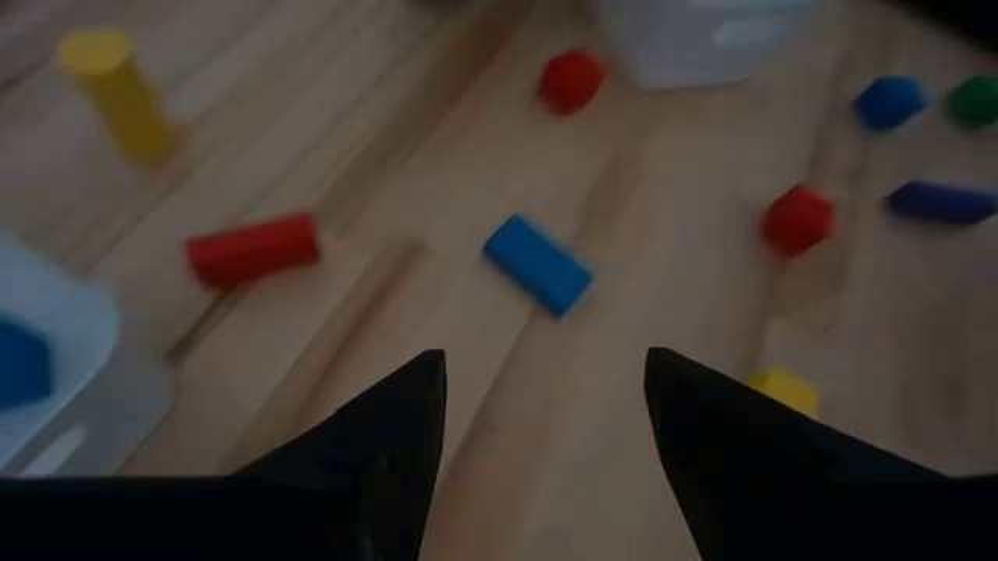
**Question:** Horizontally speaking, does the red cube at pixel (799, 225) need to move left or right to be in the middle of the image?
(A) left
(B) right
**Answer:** (A) left

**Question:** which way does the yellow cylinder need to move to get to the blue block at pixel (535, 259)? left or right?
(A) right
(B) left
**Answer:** (A) right

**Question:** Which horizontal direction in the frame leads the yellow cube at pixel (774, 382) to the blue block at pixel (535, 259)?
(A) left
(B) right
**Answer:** (A) left

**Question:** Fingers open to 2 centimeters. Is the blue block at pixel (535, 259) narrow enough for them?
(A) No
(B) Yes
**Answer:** (A) No

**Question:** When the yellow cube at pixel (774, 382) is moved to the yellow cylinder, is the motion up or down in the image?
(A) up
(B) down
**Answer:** (A) up

